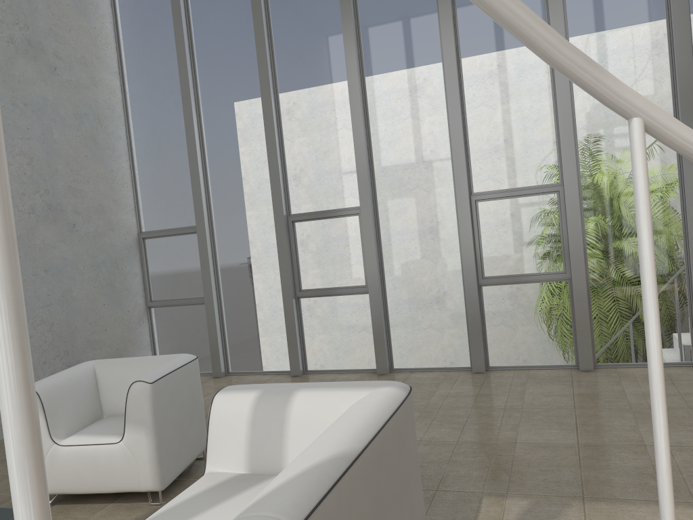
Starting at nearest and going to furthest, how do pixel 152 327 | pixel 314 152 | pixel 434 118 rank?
pixel 434 118 → pixel 314 152 → pixel 152 327

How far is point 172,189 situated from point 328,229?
6.08 feet

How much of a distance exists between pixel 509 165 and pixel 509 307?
128 centimetres

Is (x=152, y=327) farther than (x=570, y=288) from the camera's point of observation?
Yes

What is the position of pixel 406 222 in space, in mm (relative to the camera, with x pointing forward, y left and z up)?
(5688, -568, 356)

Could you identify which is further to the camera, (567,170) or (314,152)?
(314,152)

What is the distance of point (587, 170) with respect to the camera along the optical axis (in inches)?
202

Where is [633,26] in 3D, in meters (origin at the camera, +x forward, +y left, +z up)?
(4.94, -2.36, 1.92)

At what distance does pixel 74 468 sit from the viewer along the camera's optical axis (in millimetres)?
3326

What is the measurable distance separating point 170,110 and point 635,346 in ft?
16.8

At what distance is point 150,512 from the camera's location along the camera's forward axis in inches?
126

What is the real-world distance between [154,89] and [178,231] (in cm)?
155

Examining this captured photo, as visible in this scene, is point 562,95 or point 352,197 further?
point 352,197

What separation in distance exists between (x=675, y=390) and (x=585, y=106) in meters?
2.39

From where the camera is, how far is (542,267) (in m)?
5.31

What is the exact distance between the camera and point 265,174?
20.1 ft

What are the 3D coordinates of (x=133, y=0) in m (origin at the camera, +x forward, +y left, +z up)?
(6.50, 2.31, 2.81)

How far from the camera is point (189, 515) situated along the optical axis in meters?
2.25

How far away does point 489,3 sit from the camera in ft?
1.94

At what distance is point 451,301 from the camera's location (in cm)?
560

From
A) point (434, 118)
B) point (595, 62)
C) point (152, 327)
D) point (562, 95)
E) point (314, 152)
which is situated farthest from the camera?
point (152, 327)

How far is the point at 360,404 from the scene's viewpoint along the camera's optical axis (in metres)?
2.33

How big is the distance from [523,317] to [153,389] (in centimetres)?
340
